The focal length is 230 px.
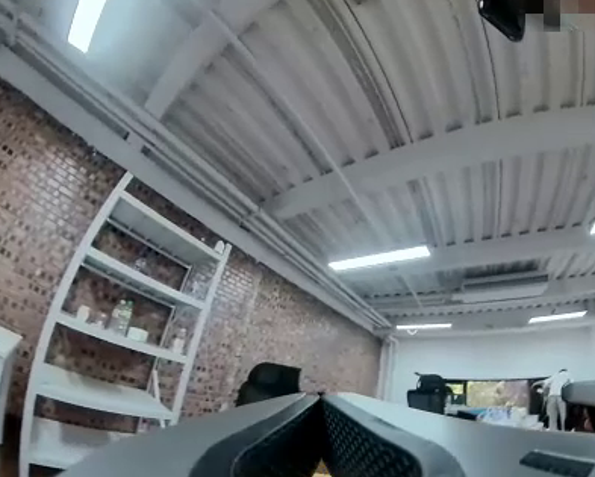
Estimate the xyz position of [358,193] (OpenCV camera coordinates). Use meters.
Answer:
(0.559, -0.435, 2.115)

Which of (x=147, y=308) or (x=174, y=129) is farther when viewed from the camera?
(x=174, y=129)

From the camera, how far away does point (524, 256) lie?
6.720ft

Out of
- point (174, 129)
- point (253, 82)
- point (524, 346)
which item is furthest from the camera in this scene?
point (524, 346)

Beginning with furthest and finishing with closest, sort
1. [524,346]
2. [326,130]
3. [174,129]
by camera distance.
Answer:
1. [524,346]
2. [174,129]
3. [326,130]

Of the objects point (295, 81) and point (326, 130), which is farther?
point (326, 130)

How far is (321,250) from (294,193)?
137.2 centimetres

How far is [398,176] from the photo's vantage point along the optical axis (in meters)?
1.82

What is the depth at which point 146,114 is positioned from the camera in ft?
5.51

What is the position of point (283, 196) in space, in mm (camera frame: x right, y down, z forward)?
(-159, -488, 2662)

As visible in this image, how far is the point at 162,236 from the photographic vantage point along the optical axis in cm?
178.5

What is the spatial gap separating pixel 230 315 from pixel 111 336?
4.858ft

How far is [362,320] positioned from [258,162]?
406.9 cm

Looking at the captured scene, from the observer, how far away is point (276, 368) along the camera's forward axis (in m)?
1.17

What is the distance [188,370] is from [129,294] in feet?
2.97

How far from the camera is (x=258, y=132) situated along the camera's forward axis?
2.10 metres

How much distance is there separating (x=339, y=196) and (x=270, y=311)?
178.2cm

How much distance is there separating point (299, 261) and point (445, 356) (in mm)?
4177

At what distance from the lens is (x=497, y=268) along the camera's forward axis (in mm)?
2901

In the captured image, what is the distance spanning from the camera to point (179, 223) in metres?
2.35

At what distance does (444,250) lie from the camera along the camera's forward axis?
276.9cm

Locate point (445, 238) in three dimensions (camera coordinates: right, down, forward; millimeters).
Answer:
(1941, -46, 2679)

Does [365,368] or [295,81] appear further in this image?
[365,368]
